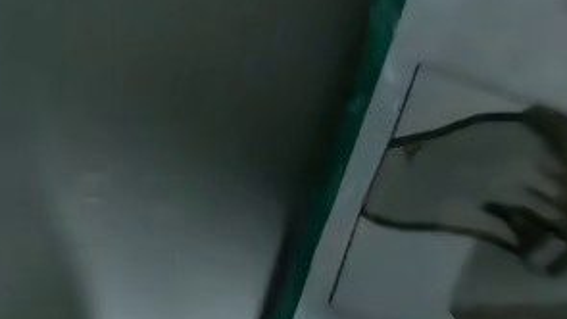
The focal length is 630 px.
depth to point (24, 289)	9.7 centimeters
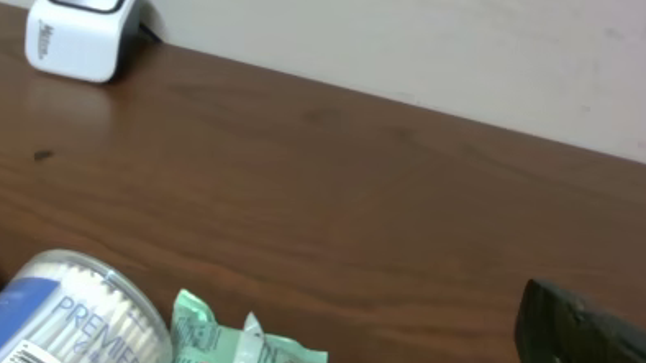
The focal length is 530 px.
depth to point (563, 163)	61.2 centimeters
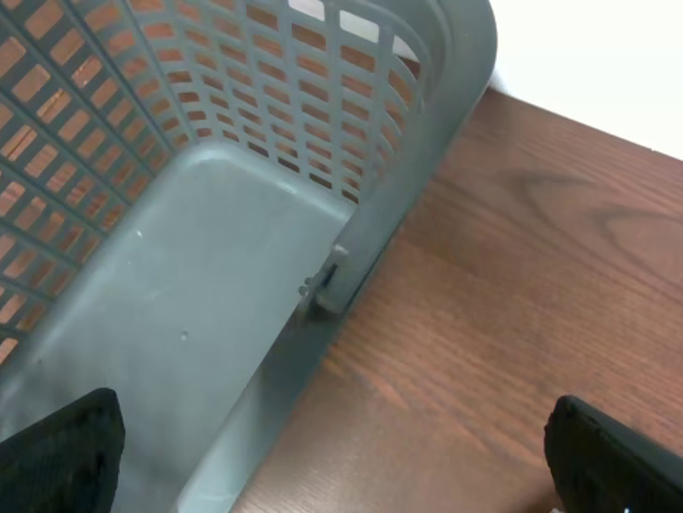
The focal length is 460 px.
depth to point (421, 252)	45.6 centimeters
